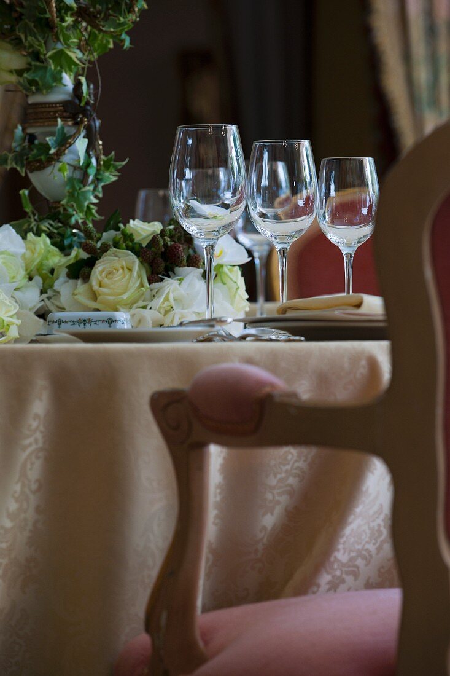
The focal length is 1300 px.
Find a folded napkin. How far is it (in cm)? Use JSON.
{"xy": [336, 304], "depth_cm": 155.0}
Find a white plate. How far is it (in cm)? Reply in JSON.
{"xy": [140, 335], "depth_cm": 147.1}
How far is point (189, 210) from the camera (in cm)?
163.5
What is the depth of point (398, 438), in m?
1.12
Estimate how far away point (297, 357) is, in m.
1.40
